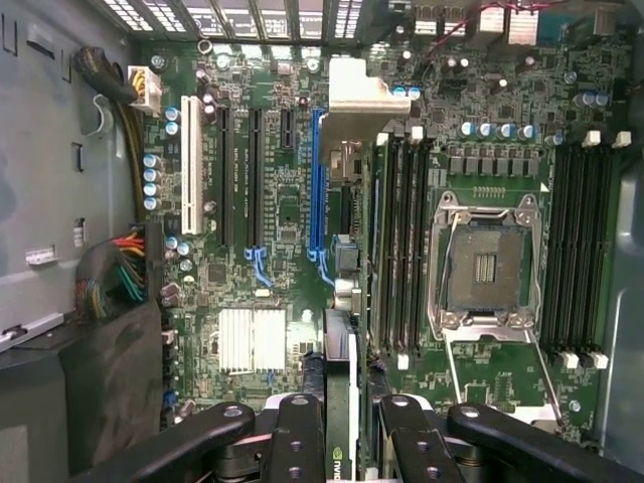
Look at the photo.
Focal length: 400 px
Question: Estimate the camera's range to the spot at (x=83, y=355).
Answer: Estimated at 16.6 centimetres.

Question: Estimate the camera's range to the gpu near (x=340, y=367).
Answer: Estimated at 13.3 centimetres.

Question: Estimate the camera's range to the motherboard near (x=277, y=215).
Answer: Estimated at 26.4 centimetres.

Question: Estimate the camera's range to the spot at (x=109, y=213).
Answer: Estimated at 23.1 centimetres.

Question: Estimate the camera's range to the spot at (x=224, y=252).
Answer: Estimated at 26.5 centimetres.

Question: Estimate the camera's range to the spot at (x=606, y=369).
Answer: Estimated at 27.6 centimetres.

